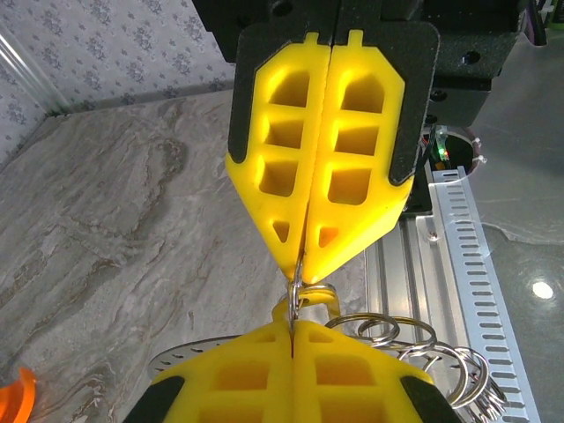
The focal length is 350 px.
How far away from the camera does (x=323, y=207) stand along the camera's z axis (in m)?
0.090

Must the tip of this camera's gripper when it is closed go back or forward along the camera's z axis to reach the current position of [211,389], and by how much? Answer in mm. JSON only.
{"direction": "back", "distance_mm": 31}

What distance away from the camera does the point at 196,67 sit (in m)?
0.746

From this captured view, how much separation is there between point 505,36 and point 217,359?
0.396ft

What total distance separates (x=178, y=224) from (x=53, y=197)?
27.4 cm

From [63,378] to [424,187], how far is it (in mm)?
474

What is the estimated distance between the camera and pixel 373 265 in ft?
1.264

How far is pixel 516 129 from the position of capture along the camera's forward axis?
18.16 inches

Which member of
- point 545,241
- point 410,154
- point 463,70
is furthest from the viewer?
point 545,241

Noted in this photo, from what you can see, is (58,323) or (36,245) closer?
(58,323)

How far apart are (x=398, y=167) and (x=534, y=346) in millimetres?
319

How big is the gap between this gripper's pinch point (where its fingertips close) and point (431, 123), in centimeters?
10.6

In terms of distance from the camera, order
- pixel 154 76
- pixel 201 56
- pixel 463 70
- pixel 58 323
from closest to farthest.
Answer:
pixel 463 70 < pixel 58 323 < pixel 201 56 < pixel 154 76

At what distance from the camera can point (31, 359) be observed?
1.325 feet

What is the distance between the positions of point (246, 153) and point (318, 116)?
0.071ft

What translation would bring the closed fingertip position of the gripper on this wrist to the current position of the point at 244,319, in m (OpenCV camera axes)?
(-0.047, 0.083, 0.286)

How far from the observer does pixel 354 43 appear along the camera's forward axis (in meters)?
0.086

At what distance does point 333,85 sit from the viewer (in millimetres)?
88

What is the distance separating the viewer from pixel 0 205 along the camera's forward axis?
61.4 cm

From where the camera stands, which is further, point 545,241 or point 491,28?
point 545,241

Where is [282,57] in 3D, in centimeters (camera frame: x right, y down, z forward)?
(-0.1, -4.1, 9.1)

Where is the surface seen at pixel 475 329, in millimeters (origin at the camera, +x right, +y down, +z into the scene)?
(178, 110, 323)

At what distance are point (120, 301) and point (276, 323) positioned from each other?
406 mm

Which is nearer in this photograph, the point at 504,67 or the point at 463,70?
the point at 463,70

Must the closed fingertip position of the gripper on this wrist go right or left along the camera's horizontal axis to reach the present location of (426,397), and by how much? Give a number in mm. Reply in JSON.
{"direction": "right", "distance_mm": 22}

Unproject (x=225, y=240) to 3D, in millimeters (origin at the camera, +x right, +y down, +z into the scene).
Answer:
(-80, 37, 453)

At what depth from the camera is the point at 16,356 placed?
41.1 cm
